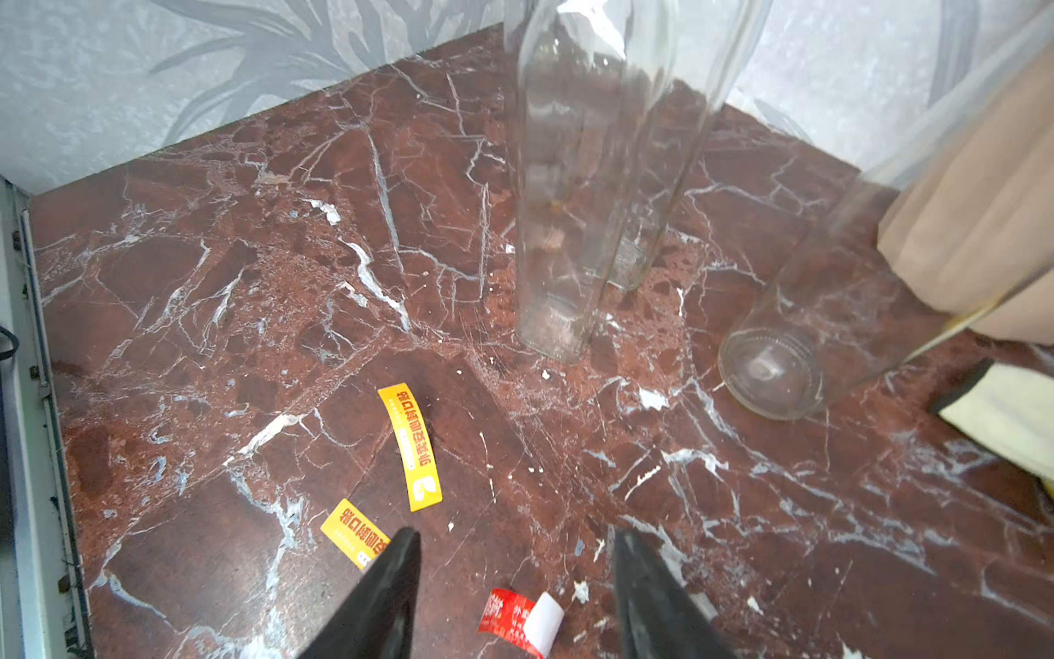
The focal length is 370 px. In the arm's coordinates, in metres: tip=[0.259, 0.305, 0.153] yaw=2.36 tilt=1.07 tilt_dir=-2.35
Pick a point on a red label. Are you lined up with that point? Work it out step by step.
Red label: pixel (506, 609)
Spot straight below the gripper: (519, 579)
Offset right in the picture ≈ -0.007 m
Offset up in the picture ≈ -0.014 m
Picture right, in the arm's axes = (cos(yaw), sin(yaw)) = (cos(2.36), sin(2.36)) = (-0.710, 0.704)
Picture up, in the arm's axes = (-sin(yaw), cos(yaw)) = (-0.704, -0.710)
Move = offset right * picture right + offset up * picture up = -0.007 * (-0.710, 0.704) + (-0.014) * (-0.704, -0.710) = (0.015, 0.005) m
New position = tip + move = (0.259, 0.305) + (0.015, 0.005) = (0.274, 0.310) m
Length of the move = sqrt(0.015^2 + 0.005^2) = 0.016 m
Lined up (within 0.02 m)? 0.016 < 0.02, so yes
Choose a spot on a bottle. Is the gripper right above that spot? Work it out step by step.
Bottle: pixel (594, 62)
Spot straight below the gripper: (519, 579)
Offset right in the picture ≈ 0.027 m
Offset up in the picture ≈ 0.135 m
Picture right, in the arm's axes = (cos(yaw), sin(yaw)) = (cos(2.36), sin(2.36)) = (-0.710, 0.704)
Picture up, in the arm's axes = (-sin(yaw), cos(yaw)) = (-0.704, -0.710)
Move = offset right * picture right + offset up * picture up = 0.027 * (-0.710, 0.704) + 0.135 * (-0.704, -0.710) = (-0.114, -0.077) m
New position = tip + move = (0.259, 0.305) + (-0.114, -0.077) = (0.145, 0.228) m
Length of the move = sqrt((-0.114)^2 + (-0.077)^2) = 0.138 m
Lined up (within 0.02 m)? 0.138 >= 0.02, so no
